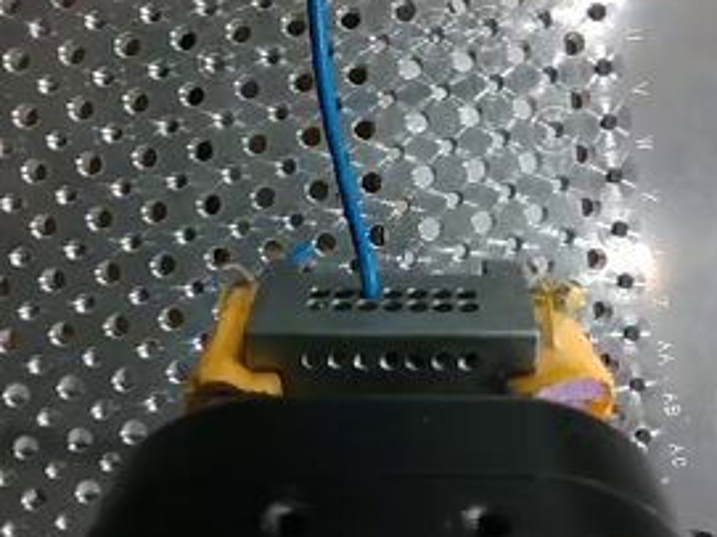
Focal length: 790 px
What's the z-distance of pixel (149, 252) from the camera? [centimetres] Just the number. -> 31.1
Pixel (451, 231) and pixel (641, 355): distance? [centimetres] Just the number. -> 9.0
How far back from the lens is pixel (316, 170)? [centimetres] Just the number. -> 30.7
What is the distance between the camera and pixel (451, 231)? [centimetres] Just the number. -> 30.8
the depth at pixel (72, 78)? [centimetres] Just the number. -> 30.7
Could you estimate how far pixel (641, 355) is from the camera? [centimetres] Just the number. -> 31.0
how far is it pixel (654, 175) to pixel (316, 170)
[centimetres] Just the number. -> 13.1
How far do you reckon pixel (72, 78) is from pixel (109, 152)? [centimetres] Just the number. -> 3.0
